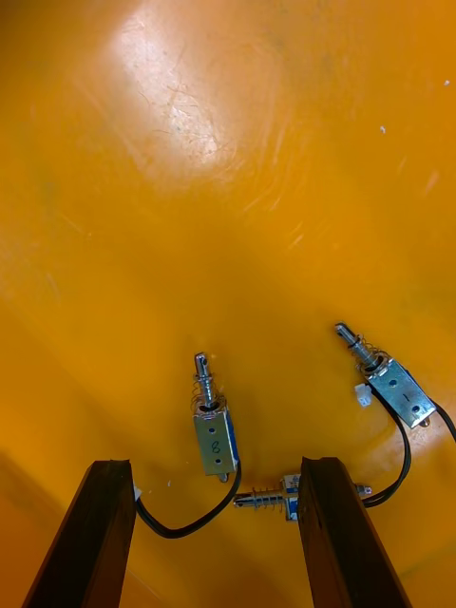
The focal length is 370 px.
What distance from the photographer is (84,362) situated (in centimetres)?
16.0

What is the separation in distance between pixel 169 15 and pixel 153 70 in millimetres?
19

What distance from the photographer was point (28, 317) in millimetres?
155

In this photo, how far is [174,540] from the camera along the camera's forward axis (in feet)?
0.600

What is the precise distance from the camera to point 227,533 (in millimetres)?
182

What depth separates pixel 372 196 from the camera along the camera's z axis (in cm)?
14.5

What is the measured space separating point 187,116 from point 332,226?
0.228 ft

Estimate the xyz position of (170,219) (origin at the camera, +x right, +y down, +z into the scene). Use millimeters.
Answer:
(-19, -29, 146)

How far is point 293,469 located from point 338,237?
108mm

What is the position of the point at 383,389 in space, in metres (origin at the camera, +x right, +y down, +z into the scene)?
(0.065, 0.037, 0.147)

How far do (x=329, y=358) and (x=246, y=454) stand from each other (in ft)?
0.192

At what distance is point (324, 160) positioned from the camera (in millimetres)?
142

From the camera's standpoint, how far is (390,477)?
17.4 cm

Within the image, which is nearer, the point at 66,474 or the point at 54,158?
the point at 54,158

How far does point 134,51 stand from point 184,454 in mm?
166

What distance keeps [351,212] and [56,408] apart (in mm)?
151

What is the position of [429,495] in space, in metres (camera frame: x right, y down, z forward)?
(0.102, 0.097, 0.178)

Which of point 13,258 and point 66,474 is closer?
point 13,258

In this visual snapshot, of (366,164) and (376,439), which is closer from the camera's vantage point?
(366,164)

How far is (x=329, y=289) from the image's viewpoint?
6.04 inches

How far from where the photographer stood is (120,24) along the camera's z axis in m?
0.130
